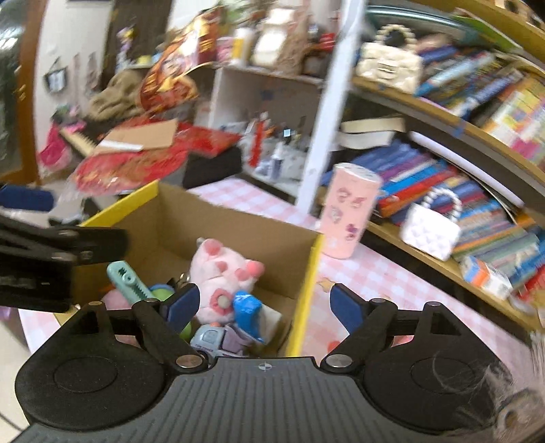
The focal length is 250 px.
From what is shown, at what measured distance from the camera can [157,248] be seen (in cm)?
37.9

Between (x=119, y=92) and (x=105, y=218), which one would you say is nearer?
(x=105, y=218)

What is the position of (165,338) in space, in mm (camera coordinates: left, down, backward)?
(28, 33, -65)

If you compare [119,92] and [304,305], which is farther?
[119,92]

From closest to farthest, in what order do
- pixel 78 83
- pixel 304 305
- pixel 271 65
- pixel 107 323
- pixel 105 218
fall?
pixel 107 323
pixel 304 305
pixel 105 218
pixel 271 65
pixel 78 83

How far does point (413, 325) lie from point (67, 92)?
262.7 cm

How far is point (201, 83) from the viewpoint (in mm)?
753

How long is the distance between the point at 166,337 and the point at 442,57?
24.36 inches

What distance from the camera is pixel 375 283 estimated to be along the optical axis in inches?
16.48

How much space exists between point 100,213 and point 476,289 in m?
0.671

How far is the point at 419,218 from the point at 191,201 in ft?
1.410

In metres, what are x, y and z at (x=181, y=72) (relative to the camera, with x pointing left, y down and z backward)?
(0.259, -0.488, -0.670)

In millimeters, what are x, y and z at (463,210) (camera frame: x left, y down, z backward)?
(-438, -35, -430)

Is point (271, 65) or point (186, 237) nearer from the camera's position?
point (186, 237)

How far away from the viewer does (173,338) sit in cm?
6.6

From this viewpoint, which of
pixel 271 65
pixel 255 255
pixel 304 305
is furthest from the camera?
pixel 271 65

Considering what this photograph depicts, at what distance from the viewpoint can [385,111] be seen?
509 millimetres

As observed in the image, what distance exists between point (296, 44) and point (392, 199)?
0.421 metres

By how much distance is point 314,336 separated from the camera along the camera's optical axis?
0.304 m

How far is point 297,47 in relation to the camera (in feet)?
1.567

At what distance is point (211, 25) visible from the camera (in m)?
0.645

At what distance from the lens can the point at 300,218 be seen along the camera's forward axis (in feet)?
1.847

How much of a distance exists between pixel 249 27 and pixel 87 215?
44.87 inches
